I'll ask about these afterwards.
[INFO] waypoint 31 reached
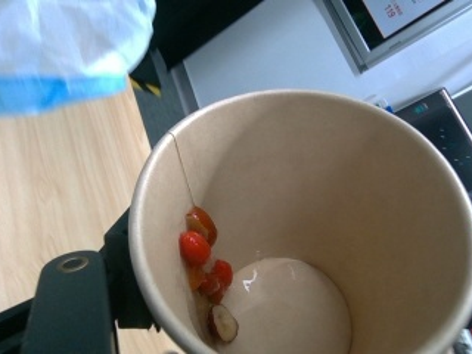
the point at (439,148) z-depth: 1.54 meters
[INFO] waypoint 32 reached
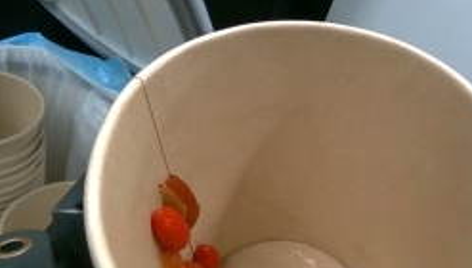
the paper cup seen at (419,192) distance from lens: 0.10 meters
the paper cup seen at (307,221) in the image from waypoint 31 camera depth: 0.14 meters
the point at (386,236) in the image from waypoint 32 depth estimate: 0.12 meters
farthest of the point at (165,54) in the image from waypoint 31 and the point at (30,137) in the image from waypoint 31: the point at (165,54) in the image from waypoint 31
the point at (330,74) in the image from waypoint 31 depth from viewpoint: 1.42 meters
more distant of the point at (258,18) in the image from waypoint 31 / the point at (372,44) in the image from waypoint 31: the point at (258,18) in the image from waypoint 31
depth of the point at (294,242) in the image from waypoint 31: 0.15 meters
